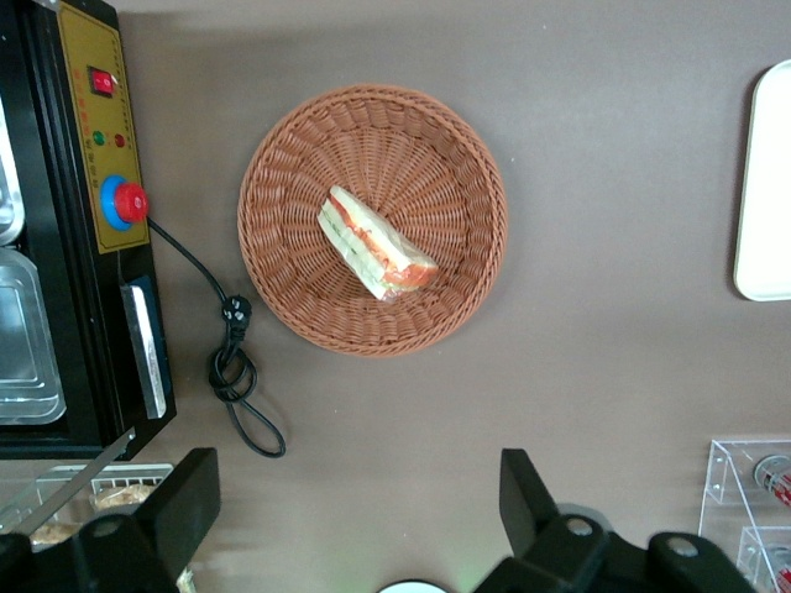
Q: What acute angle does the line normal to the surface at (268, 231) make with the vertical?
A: 60 degrees
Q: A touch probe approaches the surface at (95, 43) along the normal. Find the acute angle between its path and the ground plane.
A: 5 degrees
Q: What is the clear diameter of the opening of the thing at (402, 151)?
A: 27.2 cm
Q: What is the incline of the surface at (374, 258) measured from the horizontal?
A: 46 degrees
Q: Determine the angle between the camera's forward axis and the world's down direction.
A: 14 degrees
